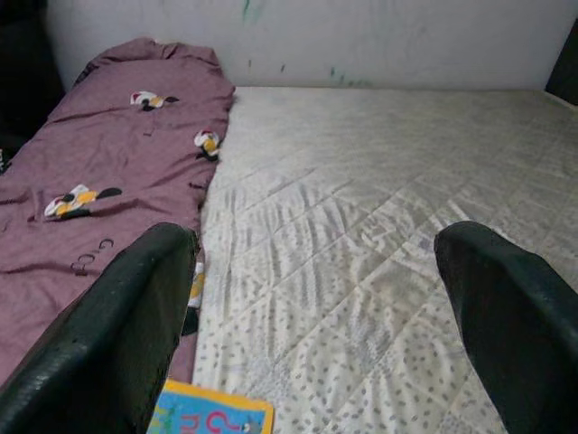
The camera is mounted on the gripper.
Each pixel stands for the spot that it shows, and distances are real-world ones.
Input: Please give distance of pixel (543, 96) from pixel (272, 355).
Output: ~1.444 m
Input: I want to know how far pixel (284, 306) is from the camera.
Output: ~0.555 m
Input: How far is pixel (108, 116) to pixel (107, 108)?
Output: ~0.033 m
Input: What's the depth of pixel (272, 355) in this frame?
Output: ~0.492 m
